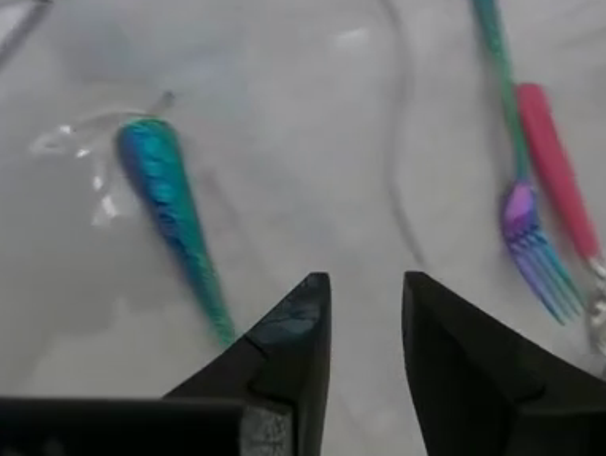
Measured sideways from the fingers, the position of the teal iridescent fork located at [530, 248] is 95 millimeters to the right.
Along the gripper's pointing direction, the teal iridescent fork located at [530, 248] lies ahead of the fingertips by 133 millimeters.
